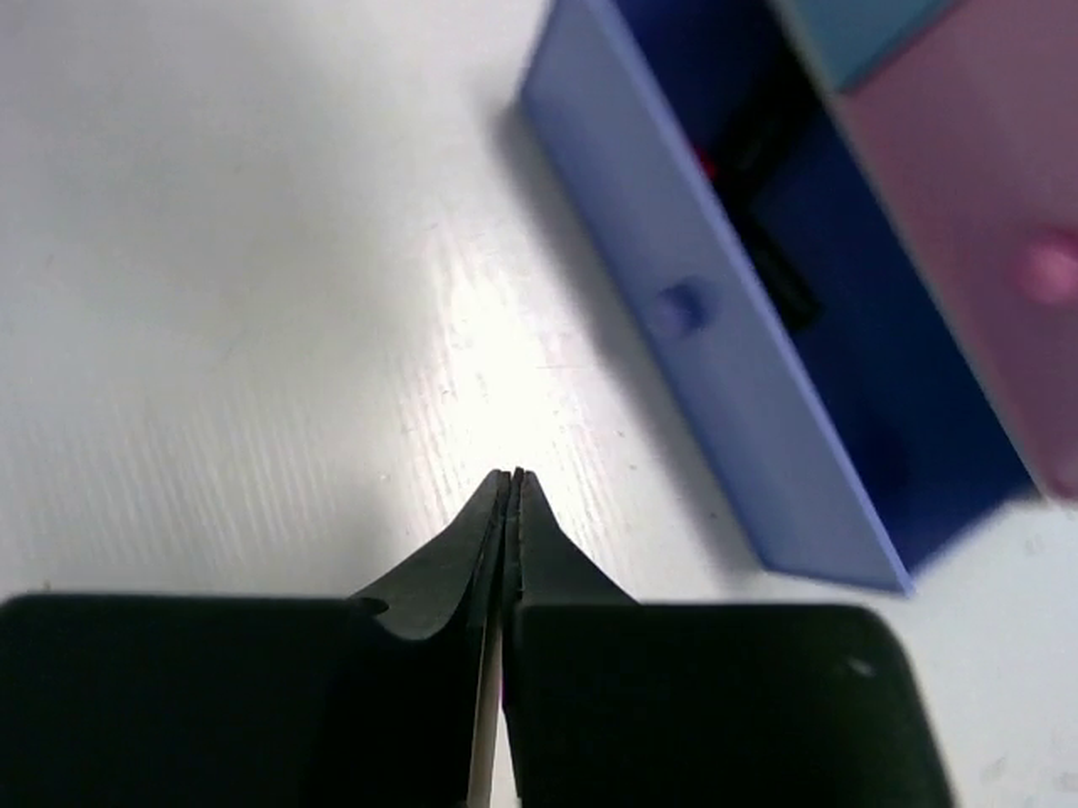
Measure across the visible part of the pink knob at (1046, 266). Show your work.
Actual size: about 1.8 cm
Edges: (1046, 238), (1046, 305)
Size in the image = 305 - 238 = 67 px
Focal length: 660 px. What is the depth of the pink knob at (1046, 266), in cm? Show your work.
Distance = focal length * actual size / size in the image = 660 * 1.8 / 67 = 17.7 cm
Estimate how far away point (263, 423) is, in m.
0.23
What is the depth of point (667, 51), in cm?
28.3
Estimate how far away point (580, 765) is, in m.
0.03
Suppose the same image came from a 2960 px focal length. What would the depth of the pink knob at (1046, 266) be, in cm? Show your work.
Distance = focal length * actual size / size in the image = 2960 * 1.8 / 67 = 79.5 cm
